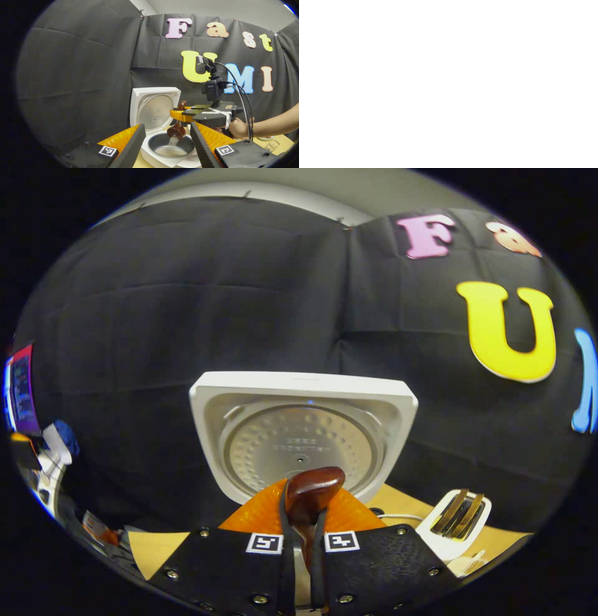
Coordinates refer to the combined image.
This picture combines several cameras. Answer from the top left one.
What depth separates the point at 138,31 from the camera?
1.098 m

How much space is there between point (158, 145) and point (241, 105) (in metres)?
0.872

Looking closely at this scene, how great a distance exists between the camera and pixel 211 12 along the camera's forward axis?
162.0 centimetres

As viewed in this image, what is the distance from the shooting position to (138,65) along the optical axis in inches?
41.60

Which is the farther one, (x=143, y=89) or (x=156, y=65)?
(x=156, y=65)

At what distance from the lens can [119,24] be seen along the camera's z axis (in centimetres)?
81.8

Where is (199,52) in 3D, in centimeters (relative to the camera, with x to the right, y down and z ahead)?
(48.6, -35.8, 85.7)

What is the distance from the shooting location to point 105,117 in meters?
0.769

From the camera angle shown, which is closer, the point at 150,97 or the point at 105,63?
the point at 150,97

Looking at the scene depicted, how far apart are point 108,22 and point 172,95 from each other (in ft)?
2.865

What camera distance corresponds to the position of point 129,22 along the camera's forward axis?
0.927 meters

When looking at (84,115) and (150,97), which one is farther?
(84,115)

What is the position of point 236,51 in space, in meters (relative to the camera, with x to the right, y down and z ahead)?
(0.866, -0.376, 0.691)

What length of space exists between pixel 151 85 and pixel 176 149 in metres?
0.693

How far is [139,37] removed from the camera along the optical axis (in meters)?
1.080

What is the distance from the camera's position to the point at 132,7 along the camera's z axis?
0.913m

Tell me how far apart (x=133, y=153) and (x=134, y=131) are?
40 mm
